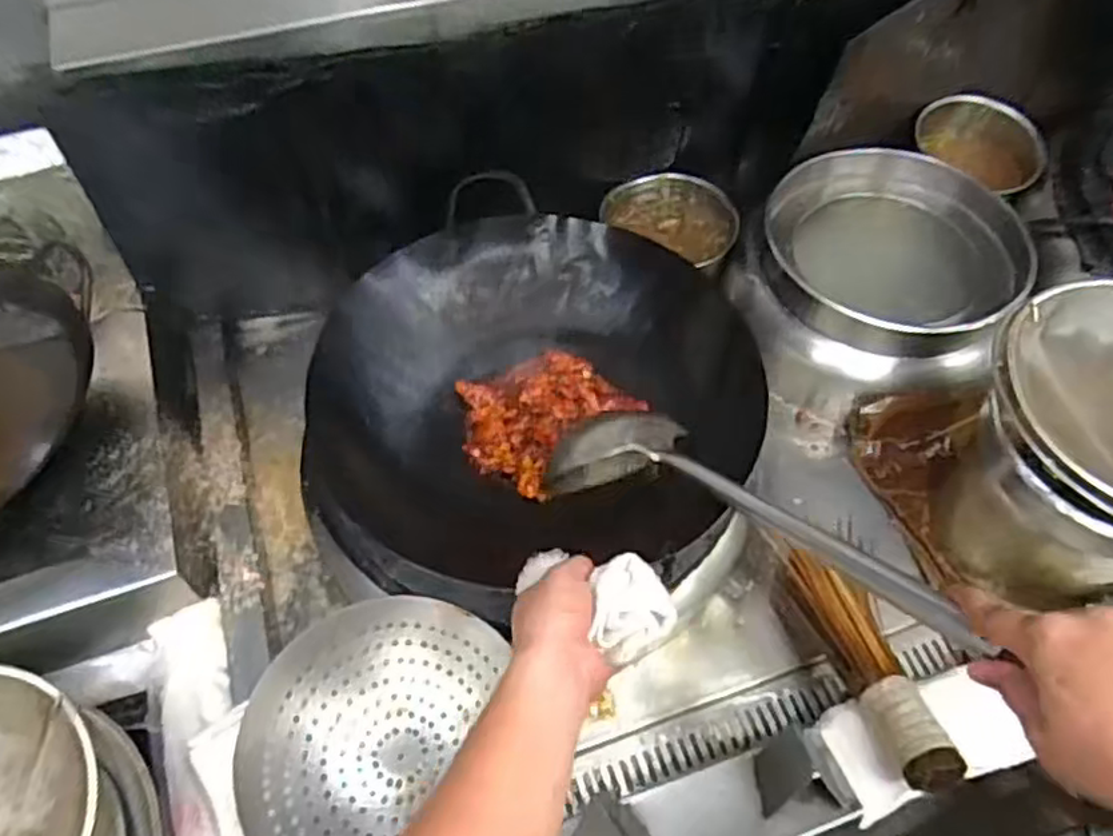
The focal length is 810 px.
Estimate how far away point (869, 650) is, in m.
0.694
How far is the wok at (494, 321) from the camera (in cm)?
79.4
